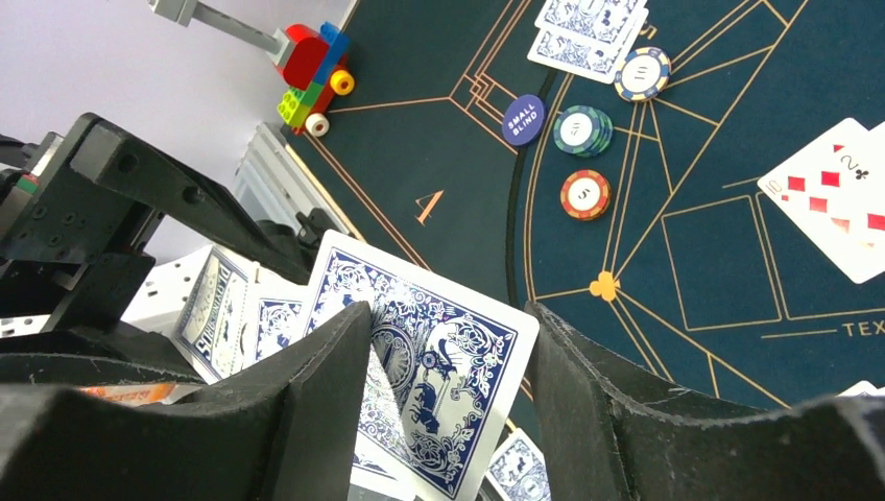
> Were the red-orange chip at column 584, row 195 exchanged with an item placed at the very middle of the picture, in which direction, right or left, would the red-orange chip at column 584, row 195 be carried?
left
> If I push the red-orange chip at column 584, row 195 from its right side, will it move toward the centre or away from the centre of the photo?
toward the centre
